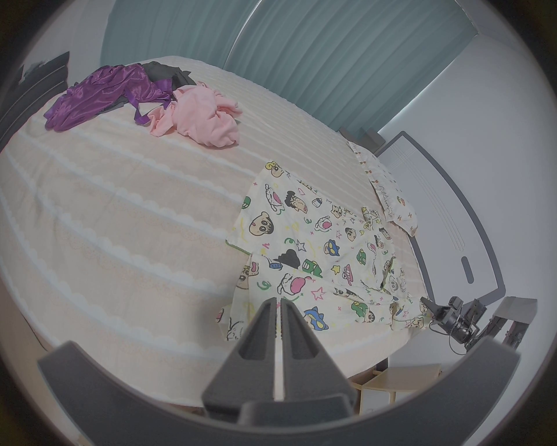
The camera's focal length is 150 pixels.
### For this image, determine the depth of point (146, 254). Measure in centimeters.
14.5 cm

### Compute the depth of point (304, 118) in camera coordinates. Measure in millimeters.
831 mm

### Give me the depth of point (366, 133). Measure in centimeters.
131.8 cm

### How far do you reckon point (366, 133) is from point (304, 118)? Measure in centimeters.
97.7 cm

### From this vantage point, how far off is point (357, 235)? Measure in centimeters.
39.4 cm

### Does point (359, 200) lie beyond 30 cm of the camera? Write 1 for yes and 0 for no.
1

